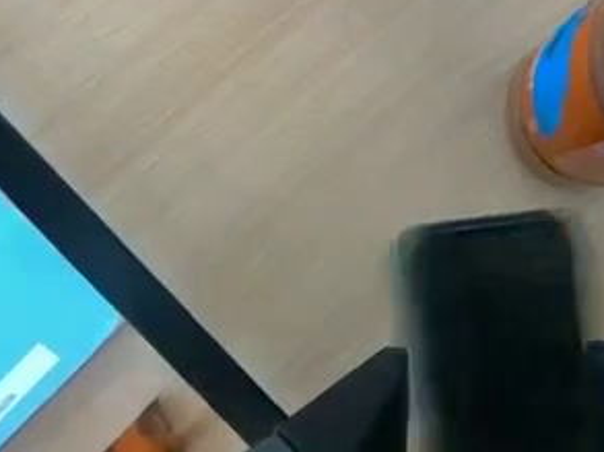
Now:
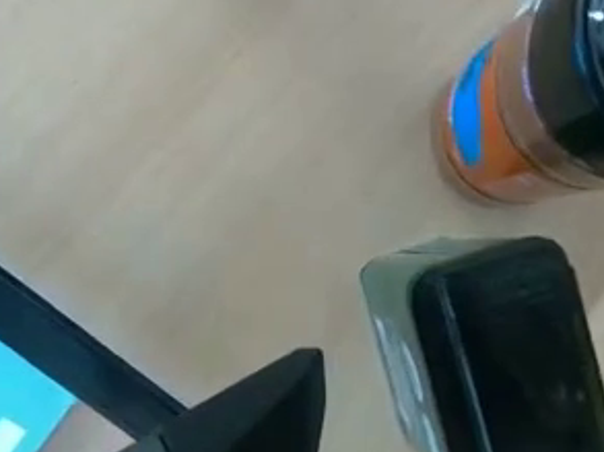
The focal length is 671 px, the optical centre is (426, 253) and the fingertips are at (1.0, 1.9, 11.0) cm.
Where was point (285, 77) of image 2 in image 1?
[364, 27]
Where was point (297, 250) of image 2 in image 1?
[350, 206]
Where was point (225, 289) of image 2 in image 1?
[275, 236]
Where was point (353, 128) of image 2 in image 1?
[426, 89]
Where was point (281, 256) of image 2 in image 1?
[333, 210]
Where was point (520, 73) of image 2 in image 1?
out of view
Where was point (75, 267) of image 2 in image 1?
[132, 190]
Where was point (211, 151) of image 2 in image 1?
[280, 92]
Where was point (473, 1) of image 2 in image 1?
out of view
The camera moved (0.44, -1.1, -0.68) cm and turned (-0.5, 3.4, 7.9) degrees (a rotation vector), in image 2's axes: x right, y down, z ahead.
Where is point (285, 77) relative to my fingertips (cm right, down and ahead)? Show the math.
Same point in image 1: (364, 27)
Lens distortion: small
Without the rotation = (364, 27) rotated by (0.5, -3.4, -7.9) degrees = (292, 32)
Parallax in y = 32 - 77 = -45 px
Pixels from centre = 32 - 253 = -221 px
Depth = (focal length * move down - pixels from centre * move ahead) / parallax = (671 * (-1.1) - (-221) * (-0.68)) / (-45) = (-738.1 - 150.28) / (-45) = -888.38 / (-45) = 19.7 cm
Right of the camera = (x - centre x) * depth / focal length = (285 - 426) * 19.7 / 671 = -4.1 cm
Down from the camera = (y - centre y) * depth / focal length = (77 - 253) * 19.7 / 671 = -5.2 cm
From the fingertips = (right, down, depth) - fingertips = (-4.1, -5.2, 19.7) - (1.0, 1.9, 11.0) = (-5.1, -7.1, 8.7) cm
Between the fingers? no
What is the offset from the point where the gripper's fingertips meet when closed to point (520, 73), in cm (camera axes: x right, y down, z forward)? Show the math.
Same point in image 1: out of view, so can't triangulate
Depth by eye ≈ 12.8 cm
Right of the camera = (x - centre x) * depth / focal length = (520 - 426) * 12.8 / 671 = 1.8 cm
Down from the camera = (y - centre y) * depth / focal length = (73 - 253) * 12.8 / 671 = -3.4 cm
From the fingertips = (right, down, depth) - fingertips = (1.8, -3.4, 12.8) - (1.0, 1.9, 11.0) = (0.8, -5.3, 1.8) cm
Between the fingers? no
